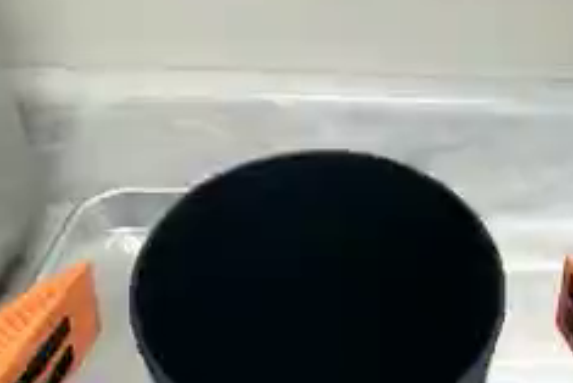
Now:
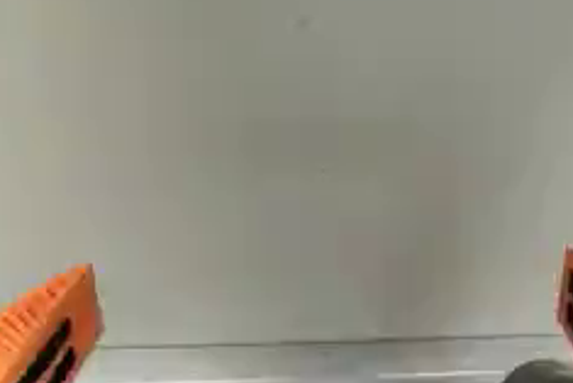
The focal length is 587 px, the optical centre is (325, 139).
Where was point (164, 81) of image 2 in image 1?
out of view
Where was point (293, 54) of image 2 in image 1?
out of view
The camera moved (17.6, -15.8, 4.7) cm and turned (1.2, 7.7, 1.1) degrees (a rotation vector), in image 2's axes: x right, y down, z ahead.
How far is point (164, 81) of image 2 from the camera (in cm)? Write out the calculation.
In image 1: out of view, so can't triangulate
Depth by eye: about 25.9 cm
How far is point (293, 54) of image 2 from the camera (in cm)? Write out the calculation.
In image 1: out of view, so can't triangulate
Depth by eye: about 25.7 cm
